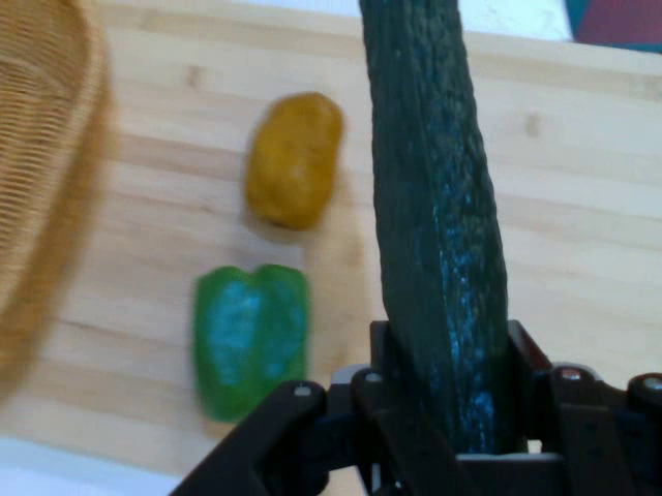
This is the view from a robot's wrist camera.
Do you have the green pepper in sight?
yes
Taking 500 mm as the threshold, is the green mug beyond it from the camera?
There isn't a green mug in this view.
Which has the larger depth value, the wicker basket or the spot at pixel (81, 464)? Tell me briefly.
I think the wicker basket.
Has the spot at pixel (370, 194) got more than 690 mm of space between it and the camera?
no
